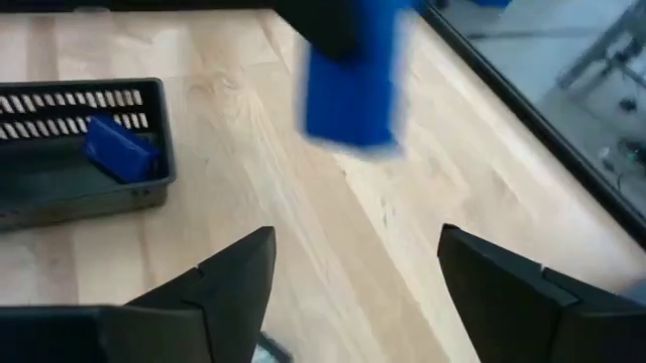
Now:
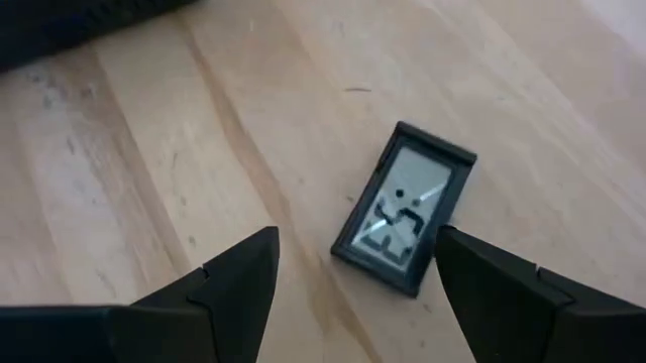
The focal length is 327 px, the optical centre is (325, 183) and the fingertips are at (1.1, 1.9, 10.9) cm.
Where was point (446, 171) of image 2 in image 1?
out of view
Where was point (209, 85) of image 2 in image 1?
[144, 263]
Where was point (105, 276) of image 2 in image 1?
out of view
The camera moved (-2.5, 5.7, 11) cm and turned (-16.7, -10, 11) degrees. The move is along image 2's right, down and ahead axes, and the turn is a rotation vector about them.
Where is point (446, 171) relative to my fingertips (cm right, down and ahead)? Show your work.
Match in image 1: out of view, so can't triangulate
Depth ≈ 13.0 cm
Right of the camera = (x - centre x) × depth / focal length = (446 - 325) × 13.0 / 327 = 4.8 cm
Down from the camera = (y - centre y) × depth / focal length = (171 - 183) × 13.0 / 327 = -0.5 cm
From the fingertips = (right, down, depth) - fingertips = (4.8, -0.5, 13.0) - (1.1, 1.9, 10.9) = (3.7, -2.4, 2.1) cm
Between the fingers? no
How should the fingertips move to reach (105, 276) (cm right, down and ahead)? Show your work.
Match in image 1: out of view, so can't triangulate
Depth ≈ 12.7 cm
Right of the camera = (x - centre x) × depth / focal length = (105 - 325) × 12.7 / 327 = -8.5 cm
Down from the camera = (y - centre y) × depth / focal length = (276 - 183) × 12.7 / 327 = 3.6 cm
From the fingertips = (right, down, depth) - fingertips = (-8.5, 3.6, 12.7) - (1.1, 1.9, 10.9) = (-9.6, 1.7, 1.8) cm
Between the fingers? no
